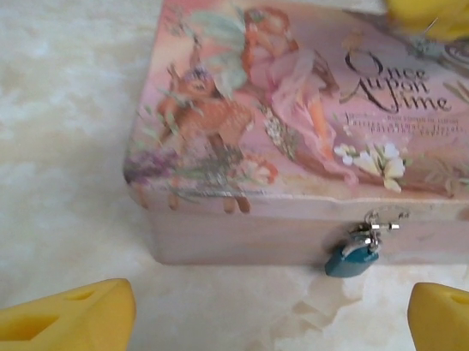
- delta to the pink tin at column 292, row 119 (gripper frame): 1.1 cm to the right, 2.0 cm up, 10.4 cm forward
